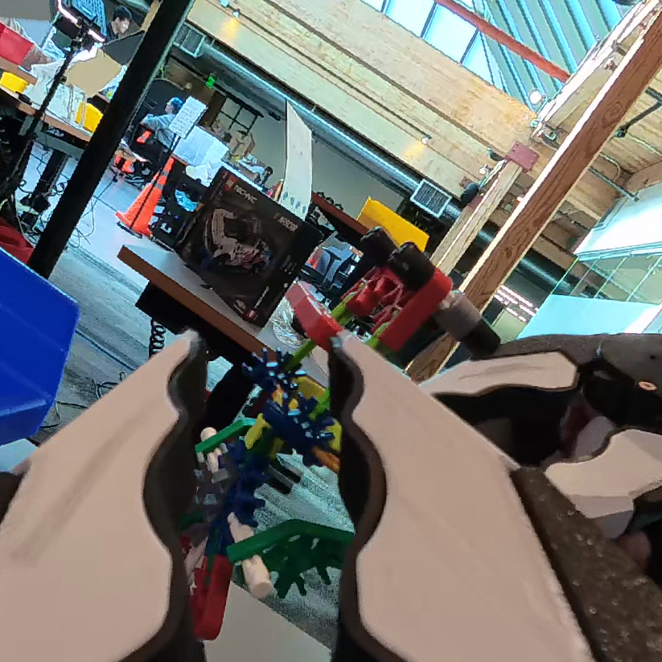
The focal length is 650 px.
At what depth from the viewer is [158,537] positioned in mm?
80

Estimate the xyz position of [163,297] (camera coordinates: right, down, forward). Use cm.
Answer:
(-42.3, -7.4, 158.7)

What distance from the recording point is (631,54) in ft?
12.351

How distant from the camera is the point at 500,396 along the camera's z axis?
25.5cm

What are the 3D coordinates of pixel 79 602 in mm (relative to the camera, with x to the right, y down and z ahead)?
(-29, 31, 68)

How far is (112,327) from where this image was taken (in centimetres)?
310.0

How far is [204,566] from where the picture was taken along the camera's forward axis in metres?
0.183

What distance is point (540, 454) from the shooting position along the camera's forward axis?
278 millimetres

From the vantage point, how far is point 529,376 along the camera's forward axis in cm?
26.1

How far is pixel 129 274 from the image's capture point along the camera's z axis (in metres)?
4.262

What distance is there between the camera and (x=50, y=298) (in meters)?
0.342
